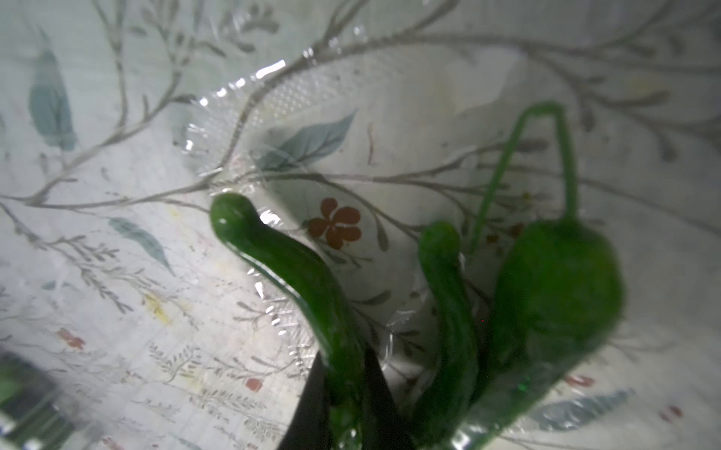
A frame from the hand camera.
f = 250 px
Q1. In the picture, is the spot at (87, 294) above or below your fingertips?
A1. Above

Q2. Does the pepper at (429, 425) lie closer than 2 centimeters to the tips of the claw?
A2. No

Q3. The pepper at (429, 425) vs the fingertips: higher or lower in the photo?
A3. Lower

